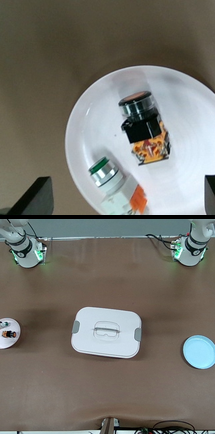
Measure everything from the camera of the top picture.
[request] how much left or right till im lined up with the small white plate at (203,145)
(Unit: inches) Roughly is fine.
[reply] Roughly 3in right for the small white plate at (203,145).
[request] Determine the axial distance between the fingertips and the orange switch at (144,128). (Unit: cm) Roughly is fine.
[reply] The orange switch at (144,128) is 9cm ahead.
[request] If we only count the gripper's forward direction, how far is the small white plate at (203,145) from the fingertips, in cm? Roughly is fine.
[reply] Around 10cm to go.
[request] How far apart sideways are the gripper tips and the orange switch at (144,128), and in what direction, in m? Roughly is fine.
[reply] About 0.01m right.
